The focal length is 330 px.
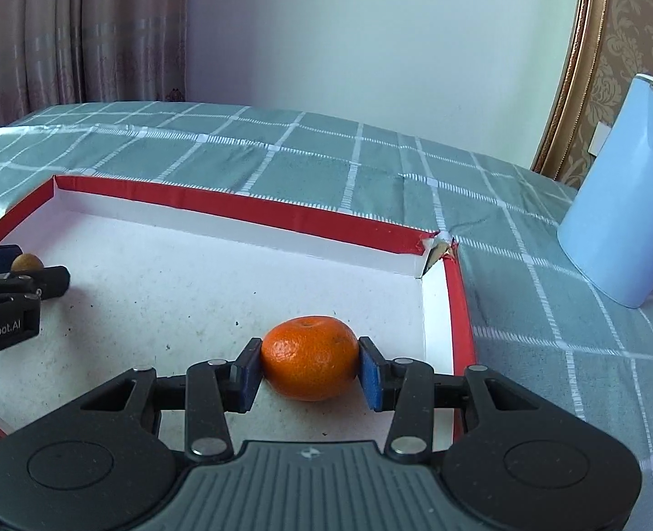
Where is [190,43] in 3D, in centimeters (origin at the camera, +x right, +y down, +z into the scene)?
(-49.1, -82.4, 99.5)

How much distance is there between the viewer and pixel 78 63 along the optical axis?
65.8cm

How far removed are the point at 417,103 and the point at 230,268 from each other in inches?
34.25

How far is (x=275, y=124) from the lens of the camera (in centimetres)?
44.0

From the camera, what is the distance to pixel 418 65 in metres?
0.808

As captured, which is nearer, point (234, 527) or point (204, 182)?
point (234, 527)

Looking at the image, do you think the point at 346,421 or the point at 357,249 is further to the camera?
the point at 357,249

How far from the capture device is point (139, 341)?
162 mm

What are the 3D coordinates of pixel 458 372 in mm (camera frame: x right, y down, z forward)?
(65, 52, 152)

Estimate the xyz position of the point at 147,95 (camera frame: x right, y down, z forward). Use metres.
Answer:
(-0.639, -0.618, 0.998)

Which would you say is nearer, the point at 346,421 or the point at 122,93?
the point at 346,421

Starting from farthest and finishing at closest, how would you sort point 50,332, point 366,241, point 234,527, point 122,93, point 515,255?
point 122,93, point 515,255, point 366,241, point 50,332, point 234,527

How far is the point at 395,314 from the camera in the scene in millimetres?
206

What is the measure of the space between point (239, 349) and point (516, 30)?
97.2cm

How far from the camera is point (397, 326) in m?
0.199

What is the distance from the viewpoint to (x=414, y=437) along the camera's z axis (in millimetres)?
60

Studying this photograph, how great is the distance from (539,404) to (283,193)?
0.271m

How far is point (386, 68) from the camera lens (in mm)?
848

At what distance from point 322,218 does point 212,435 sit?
17.5cm

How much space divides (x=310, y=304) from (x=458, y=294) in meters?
0.087

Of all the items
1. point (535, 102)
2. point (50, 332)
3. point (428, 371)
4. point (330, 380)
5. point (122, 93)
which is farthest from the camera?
point (122, 93)

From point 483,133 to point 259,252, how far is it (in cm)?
86.5

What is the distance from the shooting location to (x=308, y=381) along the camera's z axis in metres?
0.117
